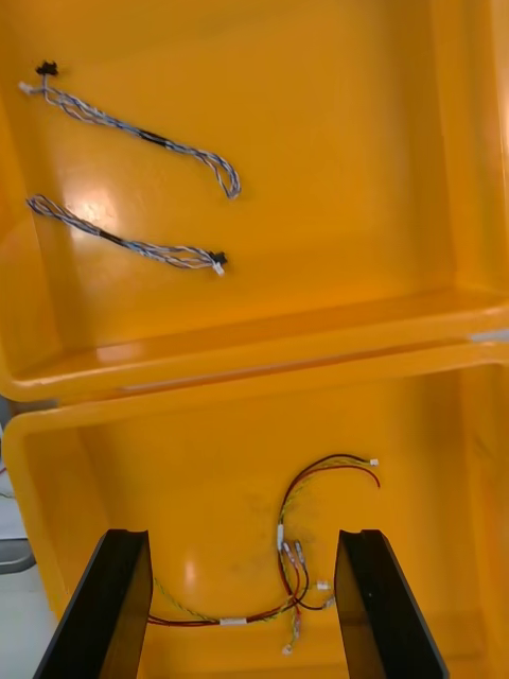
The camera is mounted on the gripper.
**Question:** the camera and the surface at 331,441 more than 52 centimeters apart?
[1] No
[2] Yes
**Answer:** 1

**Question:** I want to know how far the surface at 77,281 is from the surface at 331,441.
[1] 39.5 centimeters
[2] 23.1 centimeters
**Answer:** 2

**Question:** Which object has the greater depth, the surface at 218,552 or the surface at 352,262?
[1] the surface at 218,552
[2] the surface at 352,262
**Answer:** 1

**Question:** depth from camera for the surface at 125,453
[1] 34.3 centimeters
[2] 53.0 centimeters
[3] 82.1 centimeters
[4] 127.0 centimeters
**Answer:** 1

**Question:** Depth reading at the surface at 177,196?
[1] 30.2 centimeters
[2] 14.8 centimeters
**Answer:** 1

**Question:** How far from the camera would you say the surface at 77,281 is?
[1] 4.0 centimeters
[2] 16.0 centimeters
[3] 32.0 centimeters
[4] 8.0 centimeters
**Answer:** 3

